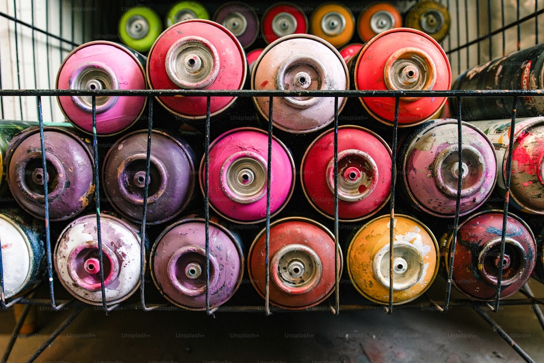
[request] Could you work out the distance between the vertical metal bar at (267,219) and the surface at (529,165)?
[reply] Close to 18.0 centimetres.
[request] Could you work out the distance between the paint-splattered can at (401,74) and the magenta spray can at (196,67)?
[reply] Close to 13.6 centimetres.
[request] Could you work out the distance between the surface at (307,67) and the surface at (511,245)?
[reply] Close to 18.2 centimetres.
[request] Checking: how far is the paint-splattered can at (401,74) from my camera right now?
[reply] Its depth is about 26.2 centimetres.
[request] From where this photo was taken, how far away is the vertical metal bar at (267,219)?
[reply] The camera is 24.5 centimetres from the vertical metal bar at (267,219).
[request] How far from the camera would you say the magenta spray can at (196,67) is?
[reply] Looks like 25.6 centimetres.
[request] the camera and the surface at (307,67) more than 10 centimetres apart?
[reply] Yes
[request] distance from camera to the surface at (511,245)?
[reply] That's 26.2 centimetres.
